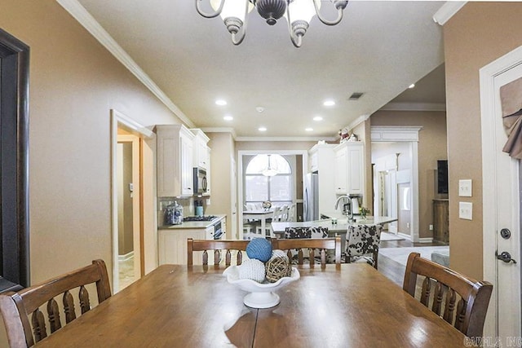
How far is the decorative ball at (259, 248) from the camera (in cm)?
122.1
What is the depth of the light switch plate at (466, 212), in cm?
207.6
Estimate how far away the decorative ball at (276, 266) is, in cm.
116.9
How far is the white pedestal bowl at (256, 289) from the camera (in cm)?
116.5
